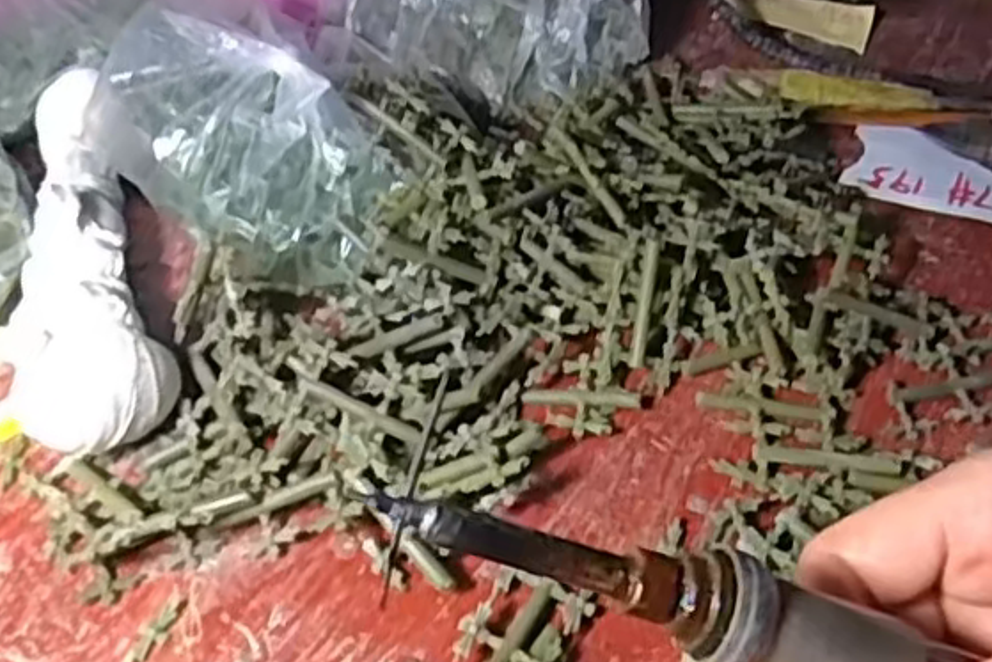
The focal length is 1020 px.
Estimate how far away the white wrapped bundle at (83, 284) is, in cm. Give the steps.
Edge pixels: (48, 86), (146, 437)
Actual size: about 12.6 cm
Apparent size = sqrt((146 - 48)^2 + (437 - 86)^2) = 364 px
Distance = focal length * actual size / apparent size = 1020 * 12.6 / 364 = 35.3 cm
